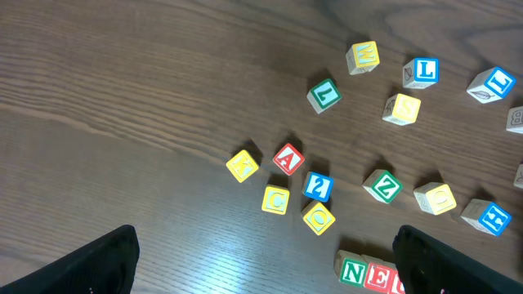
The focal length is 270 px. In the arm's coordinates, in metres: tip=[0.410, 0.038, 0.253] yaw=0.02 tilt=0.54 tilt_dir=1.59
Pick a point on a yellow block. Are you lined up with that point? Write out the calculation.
Yellow block: pixel (276, 194)
Going straight down, the gripper lands at: (263, 189)
Gap right in the picture ≈ 0.016 m
Gap up in the picture ≈ -0.004 m
Picture right, in the arm's axes = (cos(yaw), sin(yaw)) = (cos(0.02), sin(0.02)) = (1.000, 0.020)
Picture up, in the arm's axes = (-sin(yaw), cos(yaw)) = (-0.020, 1.000)
Move = gap right × picture right + gap up × picture up = 0.016 × (1.000, 0.020) + (-0.004) × (-0.020, 1.000) = (0.016, -0.004) m
New position = tip + move = (0.410, 0.038) + (0.016, -0.004) = (0.426, 0.034) m
Length of the move = √(0.016² + (-0.004)²) = 0.016 m
Lined up (within 0.02 m)? 0.016 < 0.02, so yes
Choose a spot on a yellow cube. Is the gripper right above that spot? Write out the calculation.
Yellow cube: pixel (242, 166)
Going straight down, the gripper lands at: (263, 189)
Gap right in the picture ≈ -0.025 m
Gap up in the picture ≈ 0.031 m
Picture right, in the arm's axes = (cos(yaw), sin(yaw)) = (cos(0.02), sin(0.02)) = (1.000, 0.020)
Picture up, in the arm's axes = (-sin(yaw), cos(yaw)) = (-0.020, 1.000)
Move = gap right × picture right + gap up × picture up = -0.025 × (1.000, 0.020) + 0.031 × (-0.020, 1.000) = (-0.026, 0.030) m
New position = tip + move = (0.410, 0.038) + (-0.026, 0.030) = (0.384, 0.068) m
Length of the move = √((-0.026)² + 0.030²) = 0.040 m
Lined up (within 0.02 m)? 0.040 ≥ 0.02, so no
